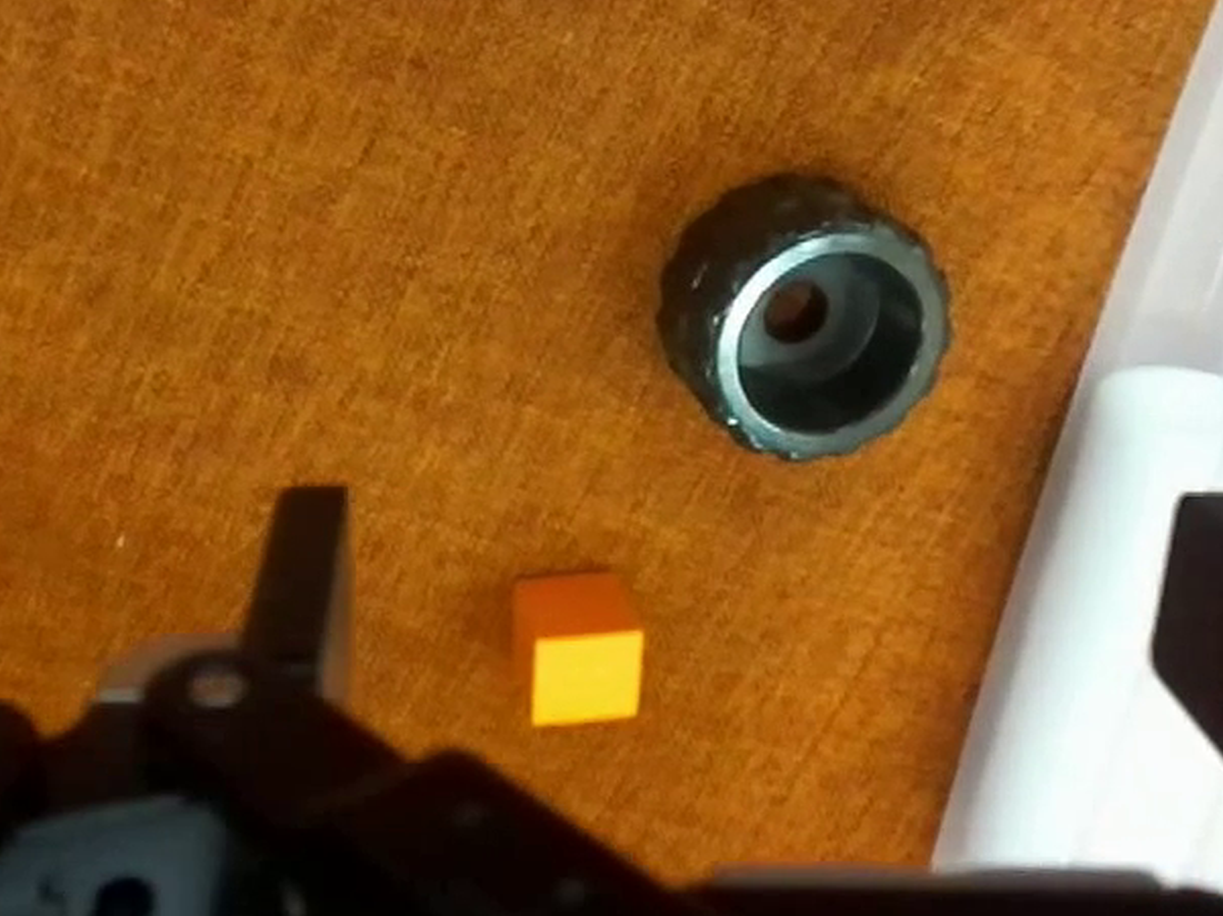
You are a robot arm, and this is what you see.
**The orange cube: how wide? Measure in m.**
roughly 0.029 m

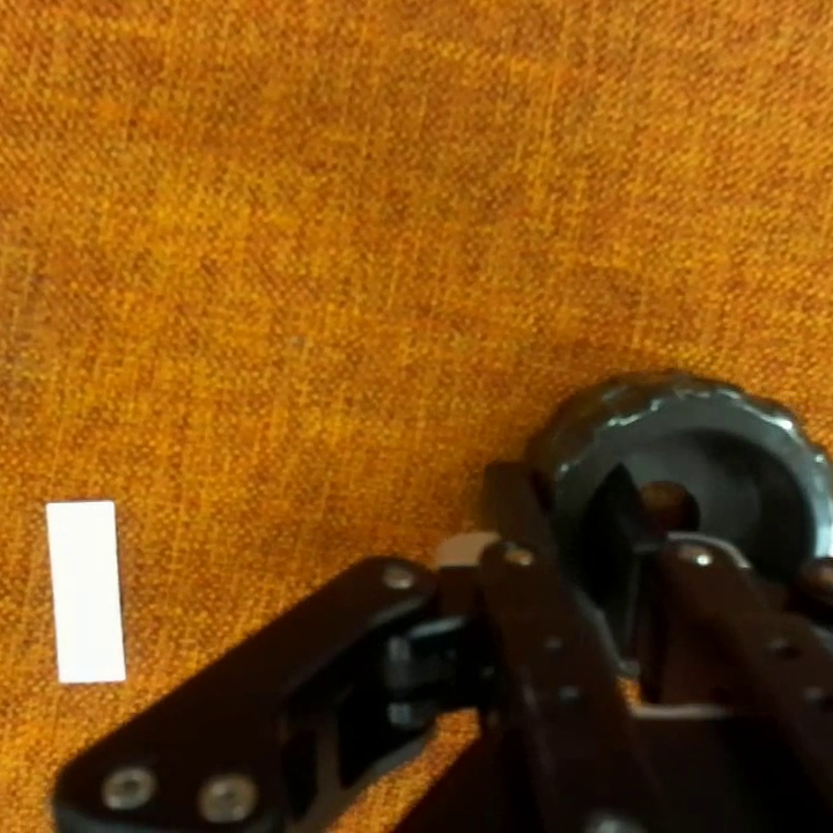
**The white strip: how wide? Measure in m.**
roughly 0.013 m

